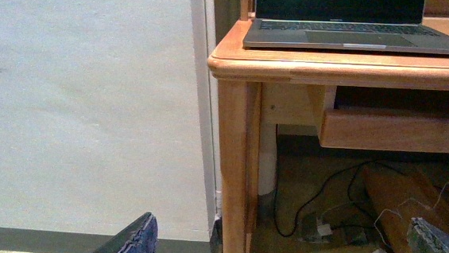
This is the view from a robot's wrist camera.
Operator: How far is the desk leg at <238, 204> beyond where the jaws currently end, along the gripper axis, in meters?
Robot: 0.315
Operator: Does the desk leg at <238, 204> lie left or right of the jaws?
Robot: left
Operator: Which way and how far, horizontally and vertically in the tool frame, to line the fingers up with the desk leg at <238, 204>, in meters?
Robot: left by 0.032, then down by 0.234
